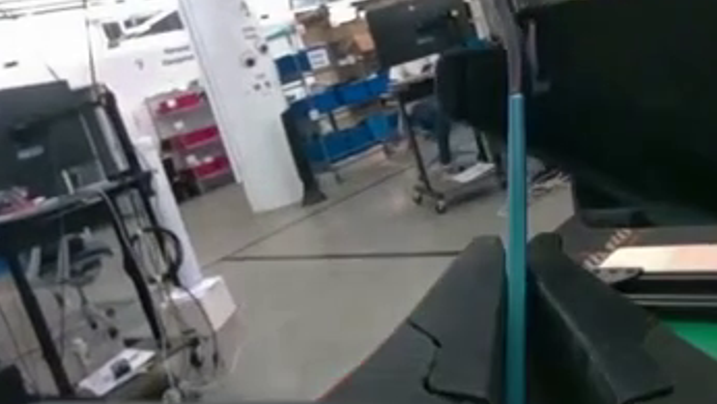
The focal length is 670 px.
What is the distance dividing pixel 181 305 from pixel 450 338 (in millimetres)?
3485

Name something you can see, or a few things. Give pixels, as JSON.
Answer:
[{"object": "spoon", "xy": [510, 141]}]

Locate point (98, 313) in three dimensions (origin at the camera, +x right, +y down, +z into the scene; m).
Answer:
(-1.336, 0.574, 3.766)

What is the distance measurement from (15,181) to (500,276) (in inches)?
128.67

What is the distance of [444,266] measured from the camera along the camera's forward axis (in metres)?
3.56

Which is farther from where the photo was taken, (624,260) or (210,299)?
(210,299)

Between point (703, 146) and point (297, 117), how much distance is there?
5.59m

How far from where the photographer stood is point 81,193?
10.375 feet

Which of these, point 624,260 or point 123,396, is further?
point 123,396

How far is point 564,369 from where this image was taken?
0.07m

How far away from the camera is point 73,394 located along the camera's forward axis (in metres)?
3.03

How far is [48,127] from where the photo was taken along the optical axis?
124.17 inches

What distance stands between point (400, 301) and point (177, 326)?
1.08 metres

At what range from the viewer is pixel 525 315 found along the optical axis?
8.9 cm

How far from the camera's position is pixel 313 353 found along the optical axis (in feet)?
10.06

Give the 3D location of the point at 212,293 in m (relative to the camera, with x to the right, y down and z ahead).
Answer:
(-0.716, 0.450, 3.550)

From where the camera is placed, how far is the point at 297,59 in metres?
5.67

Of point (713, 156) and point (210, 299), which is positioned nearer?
point (713, 156)
